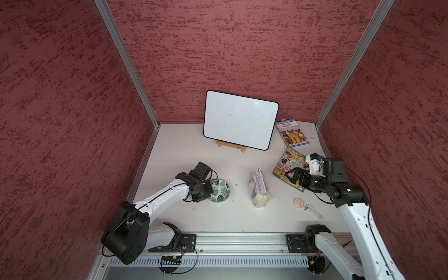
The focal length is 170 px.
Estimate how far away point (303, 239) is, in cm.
74.3
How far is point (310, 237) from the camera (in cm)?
67.0
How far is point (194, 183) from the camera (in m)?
0.62
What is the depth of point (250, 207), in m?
0.86
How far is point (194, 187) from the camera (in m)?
0.62
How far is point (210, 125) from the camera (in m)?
1.05
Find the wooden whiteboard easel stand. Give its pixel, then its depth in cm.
(243, 149), 105.1 cm
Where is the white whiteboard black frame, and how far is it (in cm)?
(247, 123), 97.5 cm
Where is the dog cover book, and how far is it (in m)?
(293, 136), 1.131 m
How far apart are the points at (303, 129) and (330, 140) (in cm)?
18.3
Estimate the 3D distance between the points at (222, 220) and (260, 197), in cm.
21.9
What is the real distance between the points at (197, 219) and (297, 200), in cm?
51.9
